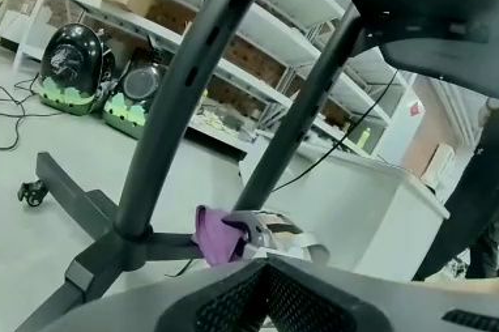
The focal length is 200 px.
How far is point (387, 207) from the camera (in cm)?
38.9
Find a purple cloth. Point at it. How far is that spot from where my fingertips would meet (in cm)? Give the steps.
Where the fingertips would meet: at (273, 253), depth ≈ 11.0 cm
Purple cloth: at (220, 239), depth ≈ 29.6 cm
Ahead = object depth - fingertip depth = 29.6 - 11.0 = 18.6 cm
Right of the fingertips ≈ -7.1 cm
Down from the fingertips ≈ 6.8 cm
Distance = √(ahead² + right² + down²) = √(18.6² + (-7.1)² + 6.8²) = 21.0 cm
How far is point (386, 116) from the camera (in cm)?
169.9
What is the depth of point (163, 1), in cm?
138.5
